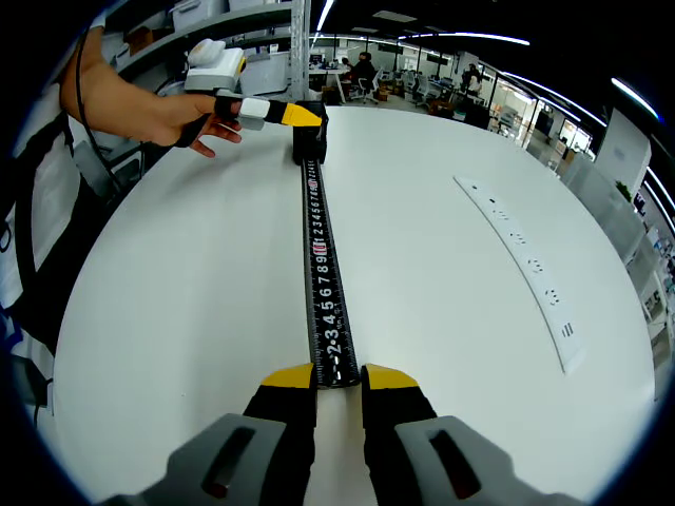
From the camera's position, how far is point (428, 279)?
169 millimetres

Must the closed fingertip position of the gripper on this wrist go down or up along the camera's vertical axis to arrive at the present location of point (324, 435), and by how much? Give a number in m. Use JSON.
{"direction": "down", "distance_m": 0.038}

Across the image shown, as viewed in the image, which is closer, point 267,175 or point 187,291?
point 187,291

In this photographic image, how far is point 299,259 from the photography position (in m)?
0.18

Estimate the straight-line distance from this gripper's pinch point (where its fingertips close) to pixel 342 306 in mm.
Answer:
36

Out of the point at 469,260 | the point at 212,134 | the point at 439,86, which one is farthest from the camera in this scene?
the point at 439,86

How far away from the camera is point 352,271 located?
17.1cm

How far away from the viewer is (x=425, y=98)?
378.6 centimetres

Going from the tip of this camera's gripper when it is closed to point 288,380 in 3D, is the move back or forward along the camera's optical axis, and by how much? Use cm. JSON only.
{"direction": "back", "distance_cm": 4.1}

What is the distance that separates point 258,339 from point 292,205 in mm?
140

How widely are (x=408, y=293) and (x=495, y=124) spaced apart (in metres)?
5.63

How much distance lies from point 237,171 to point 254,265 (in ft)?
0.59

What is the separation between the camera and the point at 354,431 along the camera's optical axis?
100 mm

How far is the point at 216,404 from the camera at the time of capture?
0.10 meters

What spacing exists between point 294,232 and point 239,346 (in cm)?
10.9

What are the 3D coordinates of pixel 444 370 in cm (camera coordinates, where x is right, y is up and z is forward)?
(6.9, -7.3, 12.3)

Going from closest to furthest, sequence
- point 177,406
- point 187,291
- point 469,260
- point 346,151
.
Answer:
1. point 177,406
2. point 187,291
3. point 469,260
4. point 346,151

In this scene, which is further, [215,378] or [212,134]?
[212,134]

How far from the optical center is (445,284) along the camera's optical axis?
16.6 cm

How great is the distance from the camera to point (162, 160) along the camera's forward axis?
1.113ft

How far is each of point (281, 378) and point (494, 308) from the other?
0.17m

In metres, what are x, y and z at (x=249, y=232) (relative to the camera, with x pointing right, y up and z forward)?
(-0.085, 0.026, 0.194)

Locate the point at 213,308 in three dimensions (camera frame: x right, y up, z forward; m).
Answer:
(-0.095, -0.036, 0.144)

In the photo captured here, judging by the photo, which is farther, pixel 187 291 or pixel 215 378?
pixel 187 291

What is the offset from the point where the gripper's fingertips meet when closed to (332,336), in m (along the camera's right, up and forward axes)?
(-0.009, 0.017, 0.000)

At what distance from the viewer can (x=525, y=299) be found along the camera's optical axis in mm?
156

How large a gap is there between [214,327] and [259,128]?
22.9cm
